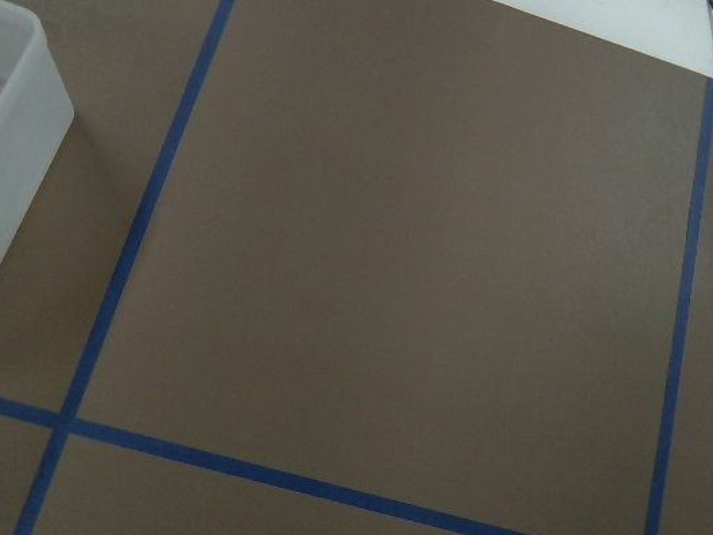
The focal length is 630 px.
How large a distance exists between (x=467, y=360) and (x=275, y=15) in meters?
0.297

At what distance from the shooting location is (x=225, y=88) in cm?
46.0

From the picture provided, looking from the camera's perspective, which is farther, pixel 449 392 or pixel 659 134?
pixel 659 134

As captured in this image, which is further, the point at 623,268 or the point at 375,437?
the point at 623,268

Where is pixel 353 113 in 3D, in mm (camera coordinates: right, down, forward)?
(-2, -116, 471)

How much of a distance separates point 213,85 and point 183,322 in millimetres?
174

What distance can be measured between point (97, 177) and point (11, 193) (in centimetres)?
5.9

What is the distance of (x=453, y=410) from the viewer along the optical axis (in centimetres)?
43.7

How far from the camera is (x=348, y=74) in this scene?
47.7cm

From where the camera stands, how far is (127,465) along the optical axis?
1.316 ft

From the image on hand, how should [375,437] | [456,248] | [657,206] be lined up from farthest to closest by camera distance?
[657,206]
[456,248]
[375,437]

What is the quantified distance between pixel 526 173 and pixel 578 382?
16.1 cm

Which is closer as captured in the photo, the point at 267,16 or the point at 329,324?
the point at 329,324

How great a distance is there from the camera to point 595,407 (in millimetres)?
452

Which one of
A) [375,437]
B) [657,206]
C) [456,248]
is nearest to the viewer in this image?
[375,437]

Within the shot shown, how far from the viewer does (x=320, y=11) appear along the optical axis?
484 mm

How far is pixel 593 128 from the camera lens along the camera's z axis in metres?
0.498

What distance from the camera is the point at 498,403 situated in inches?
17.40

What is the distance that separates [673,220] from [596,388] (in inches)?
5.98

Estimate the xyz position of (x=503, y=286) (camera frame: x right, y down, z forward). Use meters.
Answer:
(0.108, 0.014, 0.460)

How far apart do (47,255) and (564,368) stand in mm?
365

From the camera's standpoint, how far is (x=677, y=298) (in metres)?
0.477

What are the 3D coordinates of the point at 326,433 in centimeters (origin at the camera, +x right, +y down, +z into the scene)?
(-2.0, 11.1, 42.2)
